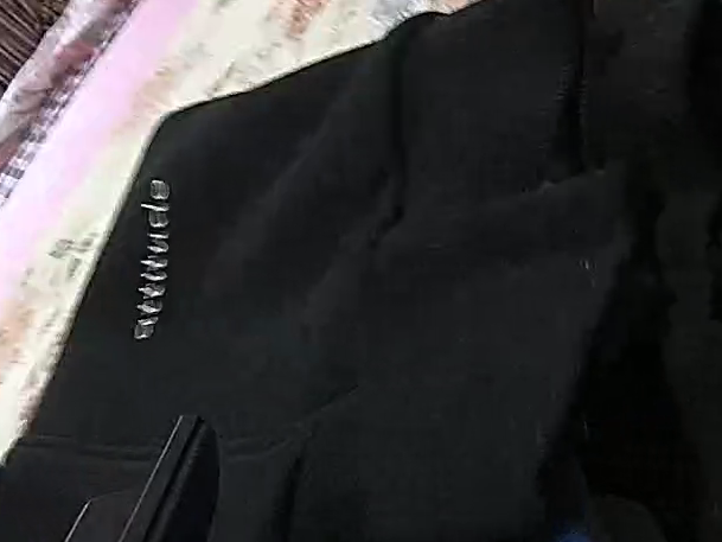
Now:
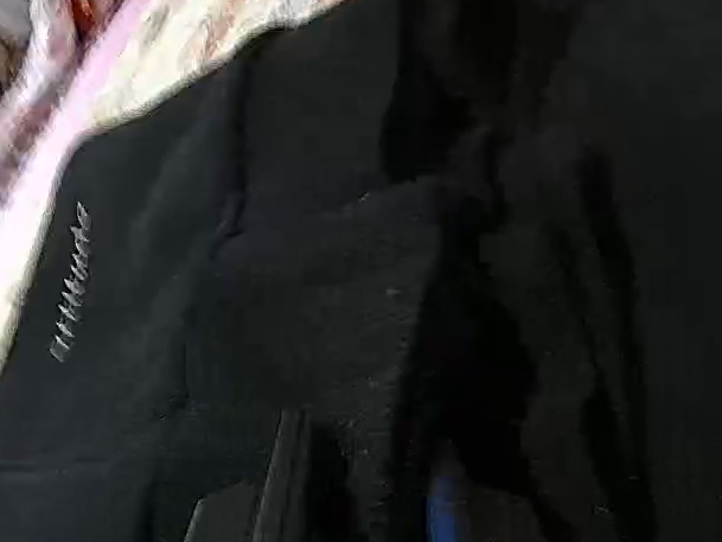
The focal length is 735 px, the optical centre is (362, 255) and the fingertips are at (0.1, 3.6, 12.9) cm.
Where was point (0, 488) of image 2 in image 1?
[75, 466]
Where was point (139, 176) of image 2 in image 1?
[256, 159]
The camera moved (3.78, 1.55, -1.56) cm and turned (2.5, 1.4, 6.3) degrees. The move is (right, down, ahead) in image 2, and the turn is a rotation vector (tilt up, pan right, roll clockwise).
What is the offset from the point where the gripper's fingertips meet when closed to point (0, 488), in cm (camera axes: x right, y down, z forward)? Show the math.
In image 1: (75, 466)
Lens distortion: too large to triangulate
Estimated depth ≈ 23.5 cm
Right of the camera ≈ -13.2 cm
Down from the camera ≈ 8.5 cm
From the fingertips = (right, down, depth) - fingertips = (-13.2, 8.5, 23.5) - (0.1, 3.6, 12.9) = (-13.3, 4.9, 10.6) cm
Is that point where the fingertips would close? no
